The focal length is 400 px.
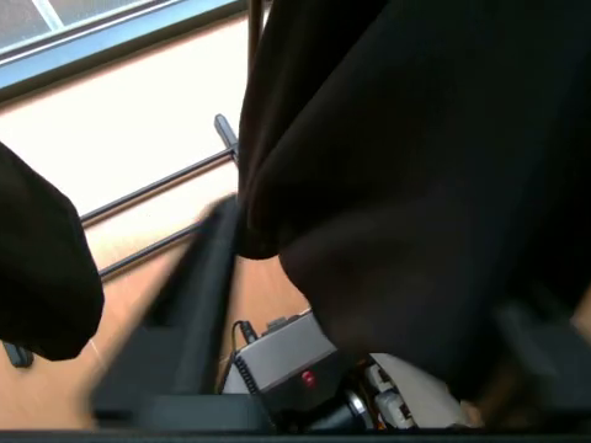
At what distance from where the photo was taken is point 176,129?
131.6 cm

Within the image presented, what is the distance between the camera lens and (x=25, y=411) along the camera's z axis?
1.067 meters

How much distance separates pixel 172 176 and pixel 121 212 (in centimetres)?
19.0

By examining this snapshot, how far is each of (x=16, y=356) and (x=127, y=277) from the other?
353 mm

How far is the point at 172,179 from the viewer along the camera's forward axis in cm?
127.8

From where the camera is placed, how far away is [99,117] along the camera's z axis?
4.219 ft

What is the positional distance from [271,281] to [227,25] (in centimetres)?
92.5

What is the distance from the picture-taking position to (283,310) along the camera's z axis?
1195mm

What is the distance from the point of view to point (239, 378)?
34.52 inches

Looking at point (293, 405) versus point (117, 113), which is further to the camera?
point (117, 113)

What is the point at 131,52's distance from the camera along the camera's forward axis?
1318mm

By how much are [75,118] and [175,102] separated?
12.25 inches

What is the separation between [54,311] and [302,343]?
62.0 centimetres

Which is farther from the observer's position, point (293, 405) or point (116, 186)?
point (116, 186)

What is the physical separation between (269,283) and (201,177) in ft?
1.331

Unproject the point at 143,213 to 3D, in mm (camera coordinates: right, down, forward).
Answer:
(-472, -25, 1248)

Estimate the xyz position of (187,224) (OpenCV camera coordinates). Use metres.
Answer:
(-0.335, 0.009, 1.249)

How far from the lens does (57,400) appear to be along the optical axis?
1.080 m

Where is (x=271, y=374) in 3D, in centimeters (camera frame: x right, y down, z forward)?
(-5.4, 34.1, 89.0)

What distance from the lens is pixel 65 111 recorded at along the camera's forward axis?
1.274m
